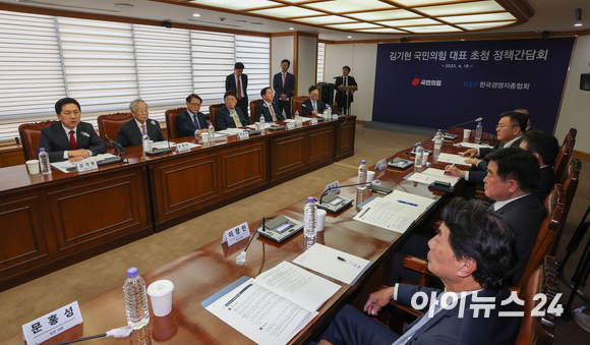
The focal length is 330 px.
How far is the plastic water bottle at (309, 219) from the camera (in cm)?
172.7
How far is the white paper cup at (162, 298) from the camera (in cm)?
115.6
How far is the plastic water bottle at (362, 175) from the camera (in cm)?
253.3
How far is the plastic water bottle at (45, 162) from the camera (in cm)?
255.5
